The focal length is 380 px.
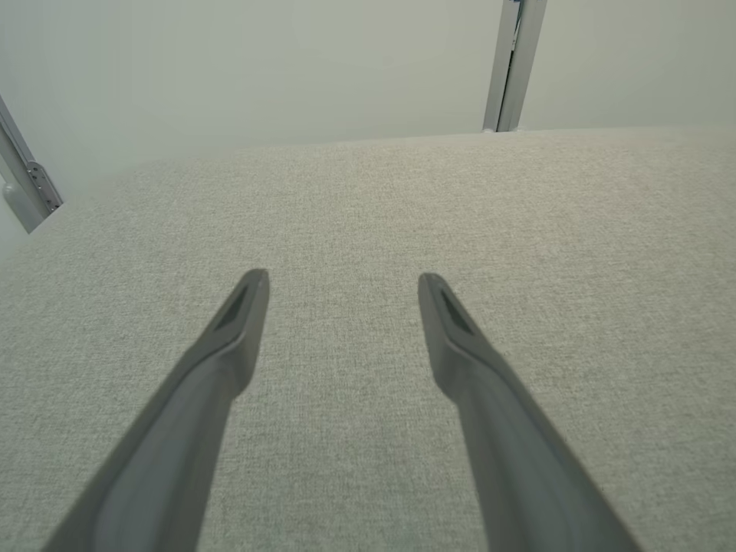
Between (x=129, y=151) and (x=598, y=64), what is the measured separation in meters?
0.957

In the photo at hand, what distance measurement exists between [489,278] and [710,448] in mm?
123

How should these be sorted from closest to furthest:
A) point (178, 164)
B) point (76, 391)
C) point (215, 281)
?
point (76, 391), point (215, 281), point (178, 164)

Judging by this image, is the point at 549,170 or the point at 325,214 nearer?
the point at 325,214

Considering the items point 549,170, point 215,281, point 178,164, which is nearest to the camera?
point 215,281

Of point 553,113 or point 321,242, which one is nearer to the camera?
point 321,242

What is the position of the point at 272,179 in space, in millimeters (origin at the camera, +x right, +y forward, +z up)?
(-90, 346, 92)

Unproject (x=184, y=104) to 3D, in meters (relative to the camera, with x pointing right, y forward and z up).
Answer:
(-0.364, 0.698, 0.342)

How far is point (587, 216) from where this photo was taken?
283mm

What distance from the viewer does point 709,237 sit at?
265 millimetres

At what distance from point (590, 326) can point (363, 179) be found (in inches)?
8.27

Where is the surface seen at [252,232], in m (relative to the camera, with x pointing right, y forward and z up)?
(-0.087, 0.276, 0.033)

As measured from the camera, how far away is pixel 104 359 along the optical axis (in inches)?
7.72

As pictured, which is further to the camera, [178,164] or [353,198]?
[178,164]

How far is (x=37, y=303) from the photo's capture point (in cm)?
23.2

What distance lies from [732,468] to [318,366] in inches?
7.18

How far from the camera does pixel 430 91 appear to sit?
0.736m

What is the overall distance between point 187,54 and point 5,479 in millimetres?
725

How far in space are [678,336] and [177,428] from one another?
0.242m

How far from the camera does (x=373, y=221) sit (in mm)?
281

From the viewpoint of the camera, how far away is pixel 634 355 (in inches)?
7.81

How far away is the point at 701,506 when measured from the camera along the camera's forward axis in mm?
154

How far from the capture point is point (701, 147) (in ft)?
1.274
